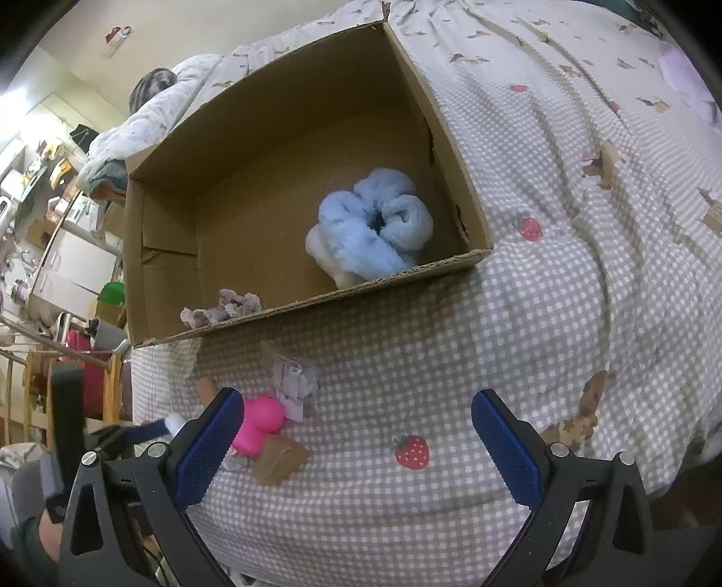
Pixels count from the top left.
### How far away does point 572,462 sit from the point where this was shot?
5.4 cm

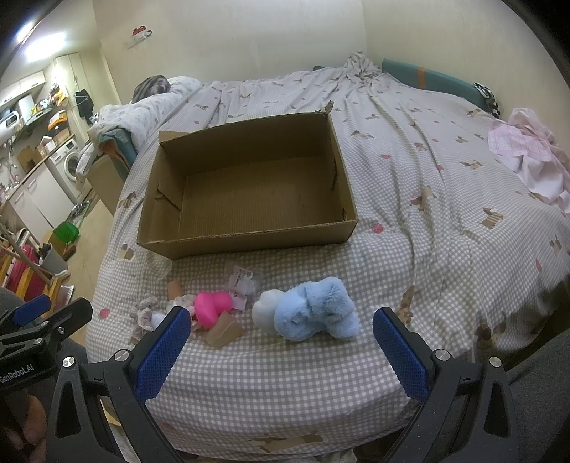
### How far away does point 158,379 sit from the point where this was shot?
6.7 cm

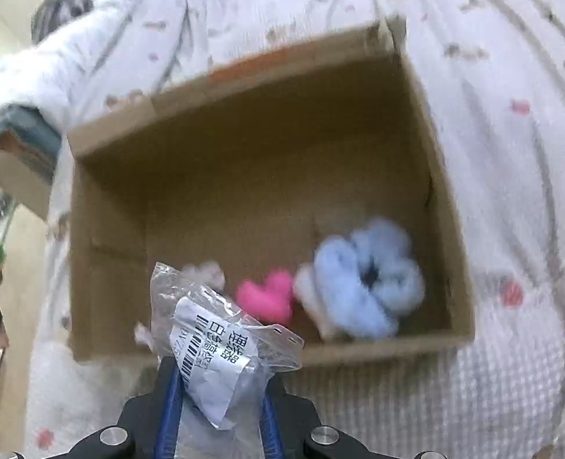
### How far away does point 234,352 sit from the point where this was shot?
10.3 cm

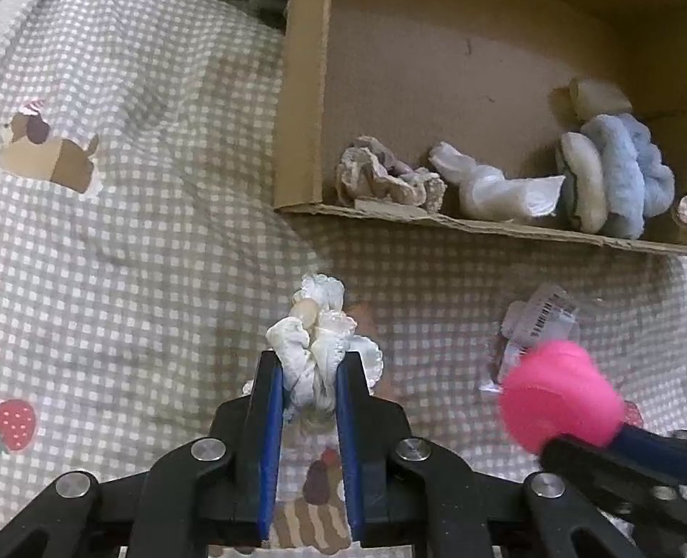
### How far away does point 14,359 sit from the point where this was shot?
15.9 cm

